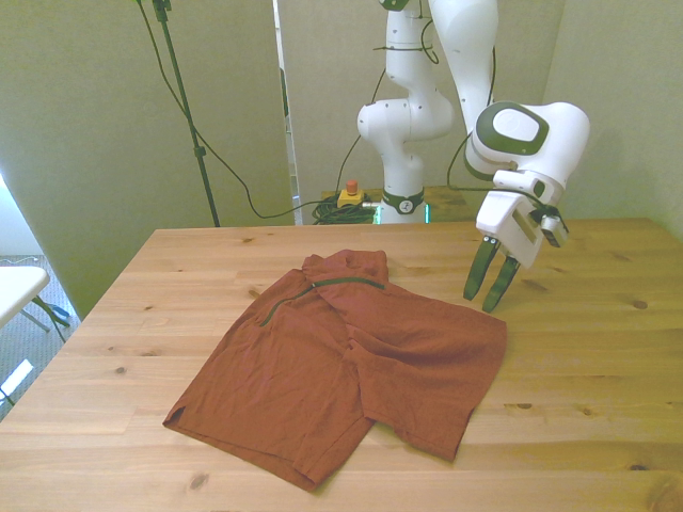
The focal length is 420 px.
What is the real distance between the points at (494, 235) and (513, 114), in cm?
19.4
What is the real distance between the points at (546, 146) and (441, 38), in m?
0.276
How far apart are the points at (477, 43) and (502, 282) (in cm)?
41.7
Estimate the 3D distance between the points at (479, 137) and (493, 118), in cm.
3.3
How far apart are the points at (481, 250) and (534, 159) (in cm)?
16.8
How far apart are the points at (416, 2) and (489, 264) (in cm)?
55.6
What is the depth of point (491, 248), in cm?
63.7
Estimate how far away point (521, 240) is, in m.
0.675
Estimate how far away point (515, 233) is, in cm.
65.3
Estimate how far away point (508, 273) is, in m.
0.711
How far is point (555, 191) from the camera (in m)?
0.648
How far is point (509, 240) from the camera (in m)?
0.647
